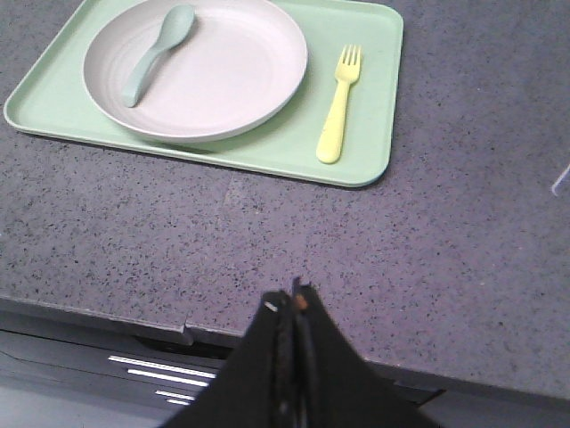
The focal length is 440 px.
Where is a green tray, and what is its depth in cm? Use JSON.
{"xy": [50, 104], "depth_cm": 44.5}
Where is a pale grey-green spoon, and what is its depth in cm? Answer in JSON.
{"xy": [179, 20], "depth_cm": 48.9}
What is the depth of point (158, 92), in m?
0.448
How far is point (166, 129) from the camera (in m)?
0.422
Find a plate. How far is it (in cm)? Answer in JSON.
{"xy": [220, 84], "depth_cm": 45.5}
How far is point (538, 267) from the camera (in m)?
0.349
